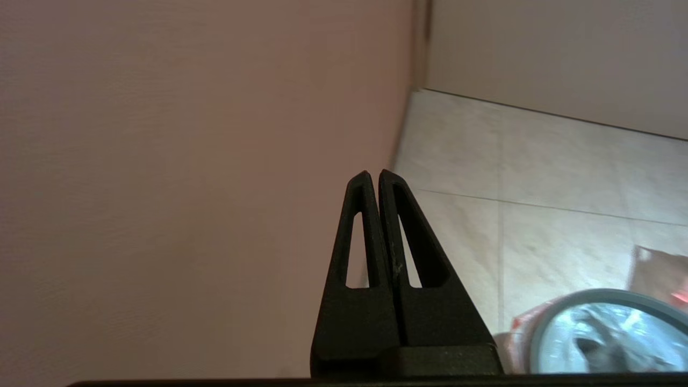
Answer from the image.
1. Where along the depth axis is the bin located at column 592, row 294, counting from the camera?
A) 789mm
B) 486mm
B
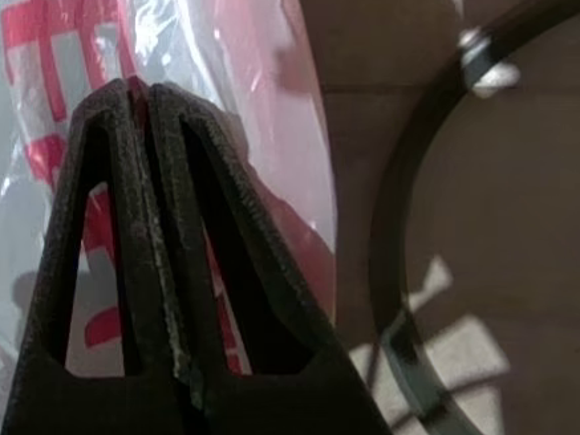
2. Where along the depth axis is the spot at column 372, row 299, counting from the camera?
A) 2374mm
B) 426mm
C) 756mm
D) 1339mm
B
